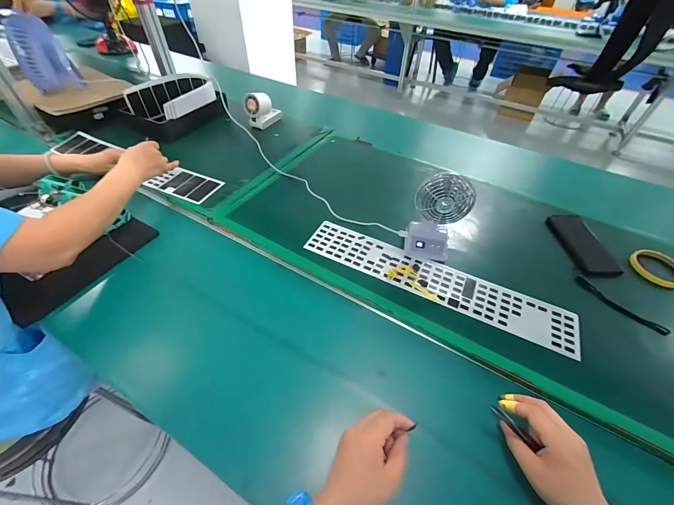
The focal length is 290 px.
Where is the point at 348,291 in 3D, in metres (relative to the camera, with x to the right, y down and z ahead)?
(0.021, 0.069, 0.513)

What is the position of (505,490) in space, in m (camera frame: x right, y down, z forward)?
(0.198, 0.279, 0.345)

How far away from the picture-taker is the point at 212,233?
59.8 centimetres

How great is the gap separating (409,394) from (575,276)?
38.2cm

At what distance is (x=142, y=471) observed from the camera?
936 mm

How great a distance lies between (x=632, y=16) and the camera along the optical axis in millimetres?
177

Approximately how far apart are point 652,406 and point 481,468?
385mm

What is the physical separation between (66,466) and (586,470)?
52.19 inches

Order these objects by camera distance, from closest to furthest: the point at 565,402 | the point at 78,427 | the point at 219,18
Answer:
the point at 565,402 < the point at 78,427 < the point at 219,18

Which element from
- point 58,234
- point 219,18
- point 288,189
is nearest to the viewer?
point 58,234

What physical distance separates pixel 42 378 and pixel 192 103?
714 millimetres

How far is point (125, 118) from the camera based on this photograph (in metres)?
0.845

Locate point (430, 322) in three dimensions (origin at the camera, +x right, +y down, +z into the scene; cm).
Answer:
(15.1, 11.2, 47.3)

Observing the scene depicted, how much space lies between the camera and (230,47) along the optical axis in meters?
1.819

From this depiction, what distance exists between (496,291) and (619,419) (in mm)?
218

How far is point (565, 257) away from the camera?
0.577 m

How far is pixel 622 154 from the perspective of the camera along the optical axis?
2.025 metres

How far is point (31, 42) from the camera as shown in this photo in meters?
0.745

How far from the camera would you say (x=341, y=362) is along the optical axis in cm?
44.8

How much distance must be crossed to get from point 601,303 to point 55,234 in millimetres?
889

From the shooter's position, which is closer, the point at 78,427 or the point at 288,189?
the point at 288,189

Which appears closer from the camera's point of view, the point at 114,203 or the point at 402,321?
the point at 402,321
